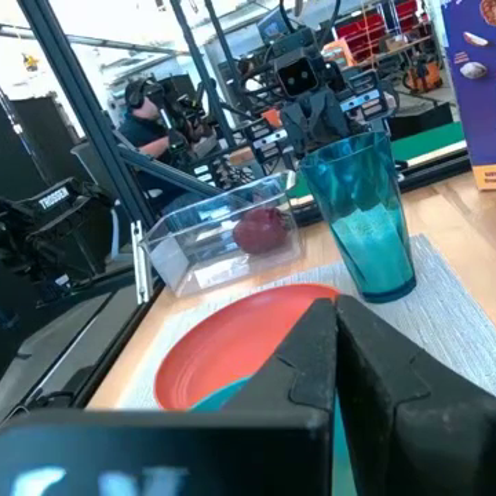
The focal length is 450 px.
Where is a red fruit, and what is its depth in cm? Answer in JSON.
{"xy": [259, 232], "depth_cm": 64.5}
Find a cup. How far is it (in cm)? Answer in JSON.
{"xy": [347, 171], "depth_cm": 39.6}
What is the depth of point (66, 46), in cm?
69.4
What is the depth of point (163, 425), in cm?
3.5
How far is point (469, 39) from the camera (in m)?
0.51
